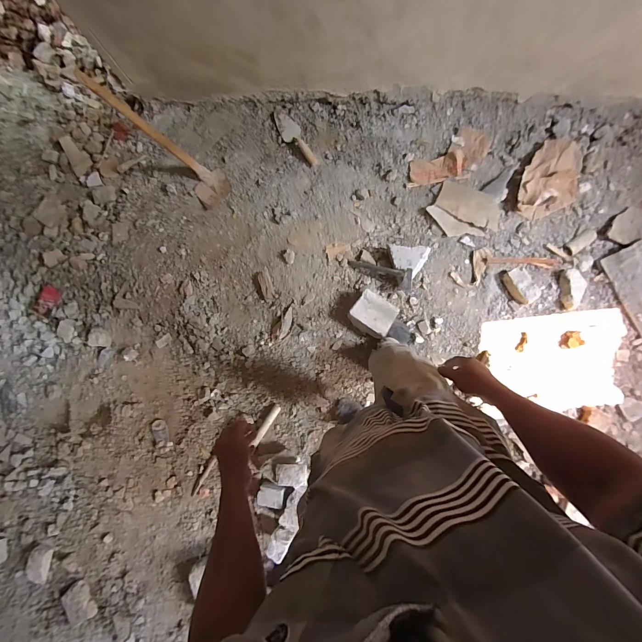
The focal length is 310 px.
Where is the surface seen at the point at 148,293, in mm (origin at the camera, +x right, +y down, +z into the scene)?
(-800, -129, 1457)

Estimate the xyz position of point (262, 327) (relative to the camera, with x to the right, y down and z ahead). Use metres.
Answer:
(-0.253, 0.029, 1.358)

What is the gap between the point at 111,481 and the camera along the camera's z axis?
134.8cm

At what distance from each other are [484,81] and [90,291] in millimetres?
1903

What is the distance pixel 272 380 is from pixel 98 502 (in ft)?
3.048

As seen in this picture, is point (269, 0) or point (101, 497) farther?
point (101, 497)

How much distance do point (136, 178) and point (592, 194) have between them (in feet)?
6.591

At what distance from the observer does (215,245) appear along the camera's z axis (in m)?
1.449

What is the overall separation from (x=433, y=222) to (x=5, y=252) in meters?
2.036

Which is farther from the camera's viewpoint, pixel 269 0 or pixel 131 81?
pixel 131 81

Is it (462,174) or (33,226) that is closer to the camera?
(462,174)

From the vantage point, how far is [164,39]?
1.290m

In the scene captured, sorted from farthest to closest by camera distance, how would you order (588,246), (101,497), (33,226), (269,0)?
(33,226)
(101,497)
(588,246)
(269,0)

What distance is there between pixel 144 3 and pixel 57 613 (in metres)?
2.452

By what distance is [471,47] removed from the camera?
1.082 meters

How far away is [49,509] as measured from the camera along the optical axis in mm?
1378

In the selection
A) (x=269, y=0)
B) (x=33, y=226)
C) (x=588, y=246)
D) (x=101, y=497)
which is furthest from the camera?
(x=33, y=226)

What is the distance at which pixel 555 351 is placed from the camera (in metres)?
1.196

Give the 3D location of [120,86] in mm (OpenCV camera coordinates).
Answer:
(-990, -1158, 1551)

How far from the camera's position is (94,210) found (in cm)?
154.6

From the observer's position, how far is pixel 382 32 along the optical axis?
1.094 meters

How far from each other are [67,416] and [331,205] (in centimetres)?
151.7

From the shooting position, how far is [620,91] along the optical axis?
116.1 centimetres
